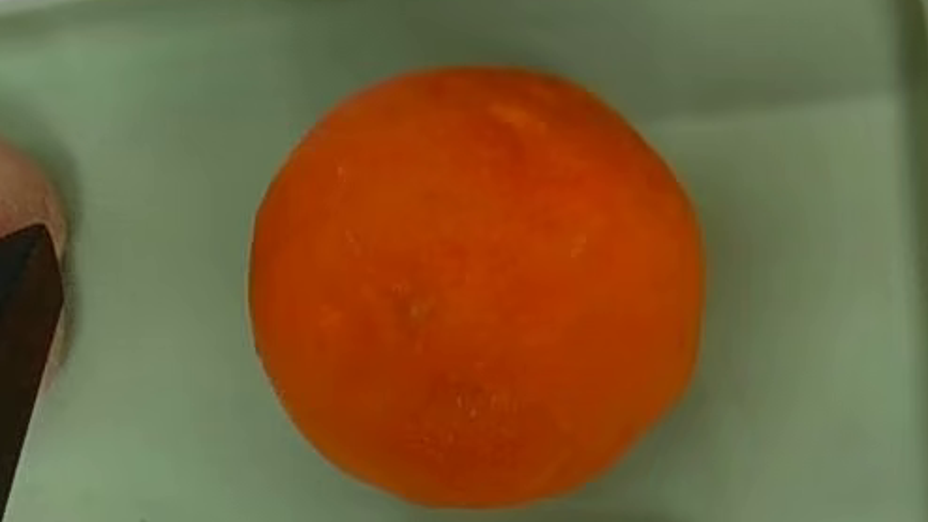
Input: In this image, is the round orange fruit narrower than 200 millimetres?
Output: yep
